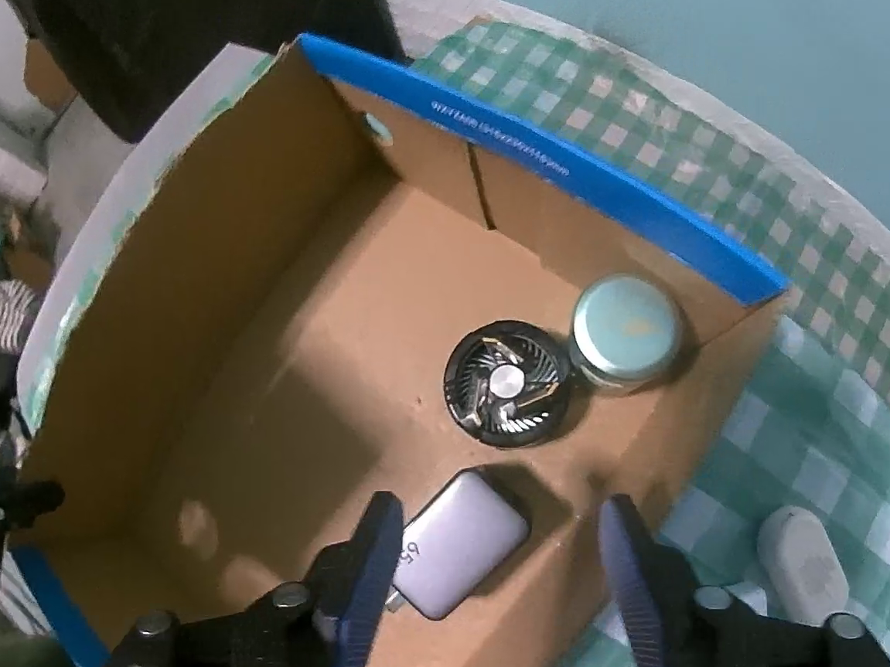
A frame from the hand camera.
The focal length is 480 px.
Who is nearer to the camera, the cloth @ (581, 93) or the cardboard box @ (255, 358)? Should be the cardboard box.
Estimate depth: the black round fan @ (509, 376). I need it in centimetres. The depth is 21.3 cm.
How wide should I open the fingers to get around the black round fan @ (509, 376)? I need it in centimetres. It measures about 5.7 cm.
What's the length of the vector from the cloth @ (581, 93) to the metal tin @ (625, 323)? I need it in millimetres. About 632 mm, straight-line.
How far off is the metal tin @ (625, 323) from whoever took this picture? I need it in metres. The depth is 0.177 m.
